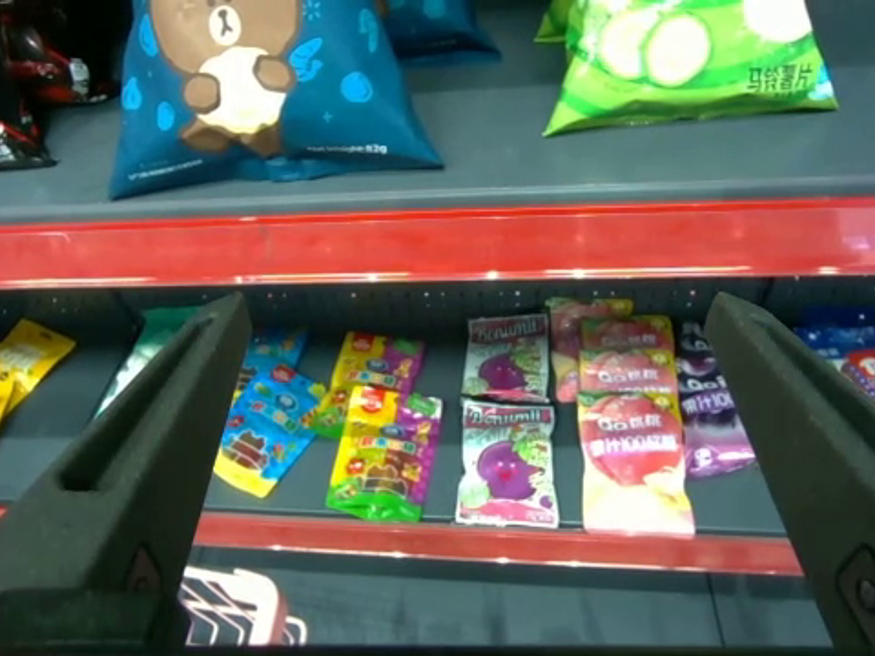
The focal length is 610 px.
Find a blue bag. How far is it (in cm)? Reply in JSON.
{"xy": [265, 97], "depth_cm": 32.7}
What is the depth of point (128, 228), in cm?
37.2
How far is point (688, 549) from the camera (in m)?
0.618
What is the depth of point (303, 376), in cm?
79.2
